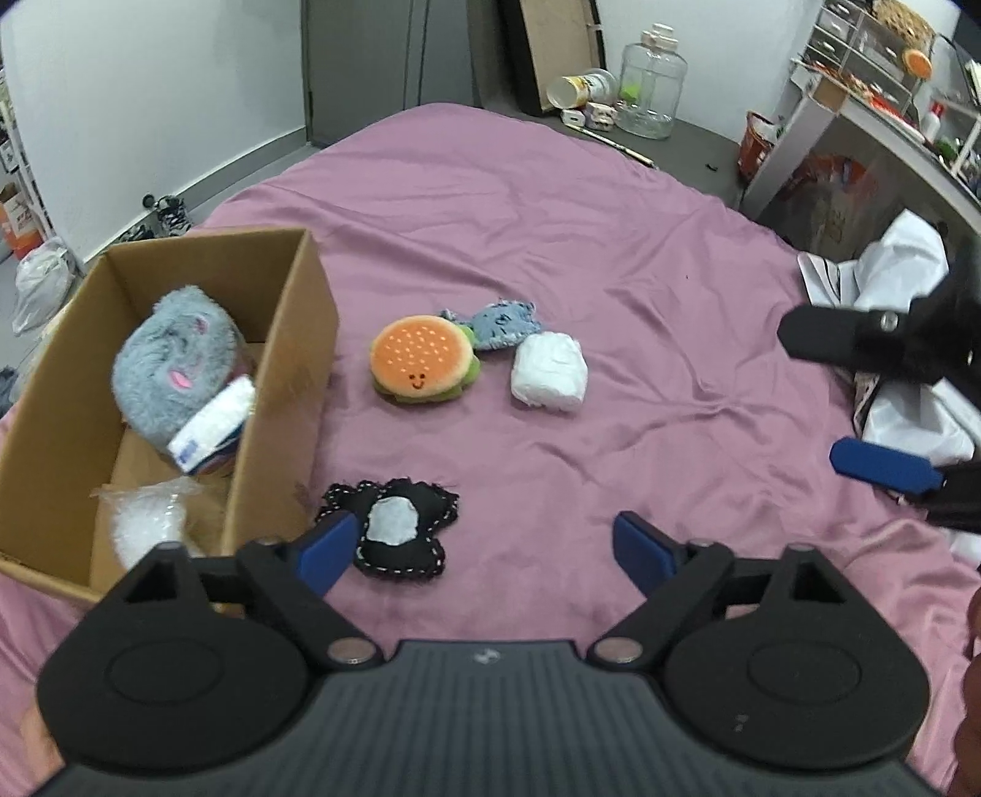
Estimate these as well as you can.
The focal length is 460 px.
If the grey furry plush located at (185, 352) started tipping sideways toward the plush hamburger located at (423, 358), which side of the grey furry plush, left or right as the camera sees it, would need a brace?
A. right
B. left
A. right
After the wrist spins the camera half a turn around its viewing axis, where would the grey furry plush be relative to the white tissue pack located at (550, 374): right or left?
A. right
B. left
A. right
